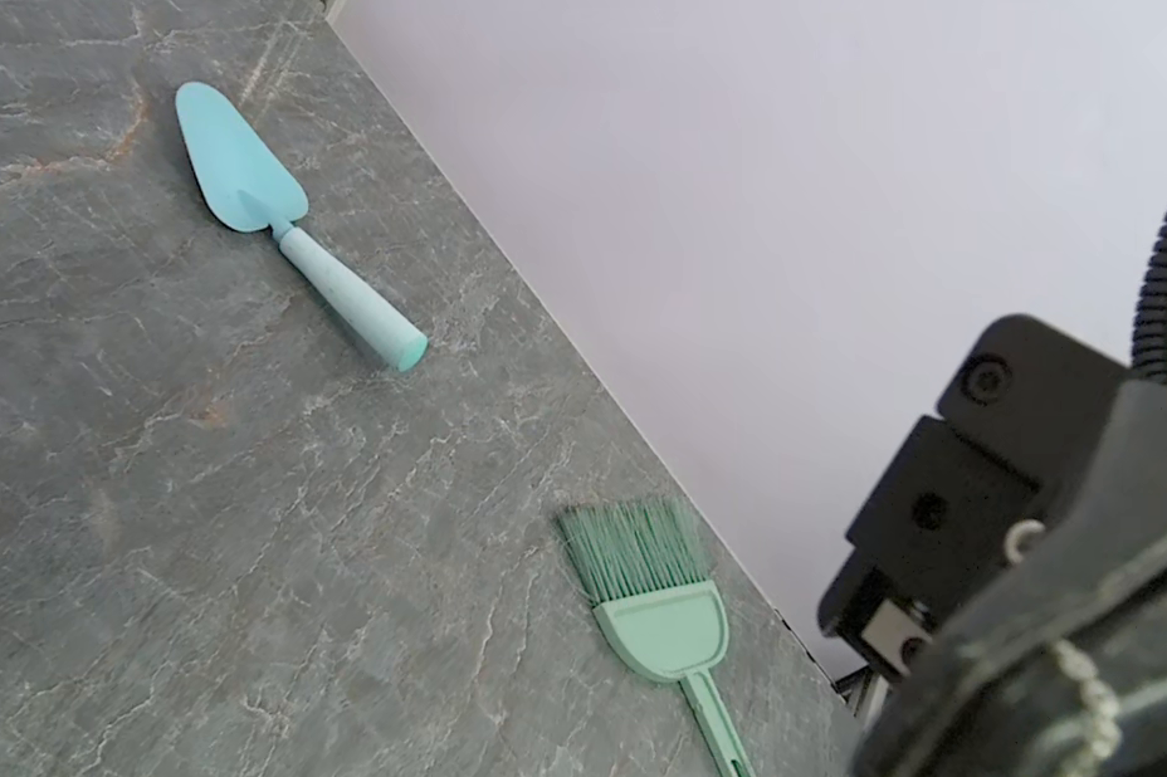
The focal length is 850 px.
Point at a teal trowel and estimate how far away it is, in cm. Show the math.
Location: (250, 187)
Edge pixels: (176, 103), (401, 371)
Size in the image = sqrt((401 - 176)^2 + (371 - 103)^2) = 350 px
Physical size: about 19.2 cm
Depth = focal length * physical size / size in the image = 850 * 19.2 / 350 = 46.6 cm
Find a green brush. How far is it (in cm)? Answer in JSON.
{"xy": [653, 596], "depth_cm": 54.3}
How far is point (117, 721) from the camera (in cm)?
31.3
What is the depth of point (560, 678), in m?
0.467
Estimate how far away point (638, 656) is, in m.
0.503
